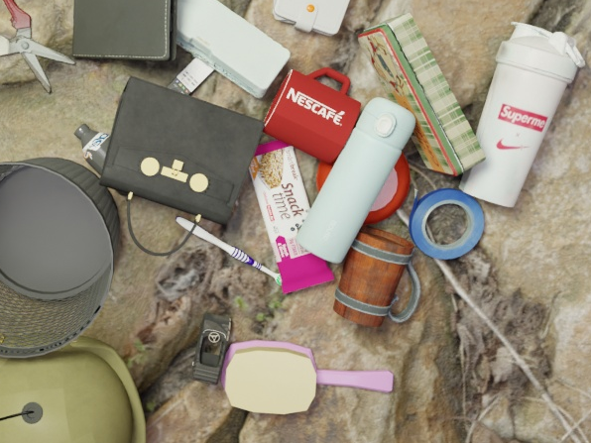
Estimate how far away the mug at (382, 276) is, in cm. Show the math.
Edge pixels: (372, 227), (372, 327)
Physical span ~ 12.9 cm
Span in the image = 327 - 227 = 100 px
Focal length ~ 910 px
Depth = focal length * physical span / span in the image = 910 * 12.9 / 100 = 117.4 cm
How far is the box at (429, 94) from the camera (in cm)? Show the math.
Edge pixels: (383, 22), (463, 173)
Physical span ~ 21.0 cm
Span in the image = sqrt((463 - 383)**2 + (173 - 22)**2) = 171 px
Depth = focal length * physical span / span in the image = 910 * 21.0 / 171 = 111.8 cm
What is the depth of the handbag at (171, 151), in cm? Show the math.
Edge pixels: (109, 135), (244, 182)
Physical span ~ 17.8 cm
Span in the image = sqrt((244 - 109)**2 + (182 - 135)**2) = 143 px
Depth = focal length * physical span / span in the image = 910 * 17.8 / 143 = 113.3 cm
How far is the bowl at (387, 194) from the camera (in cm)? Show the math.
Edge pixels: (315, 185), (411, 185)
Physical span ~ 12.3 cm
Span in the image = 411 - 315 = 96 px
Depth = focal length * physical span / span in the image = 910 * 12.3 / 96 = 116.6 cm
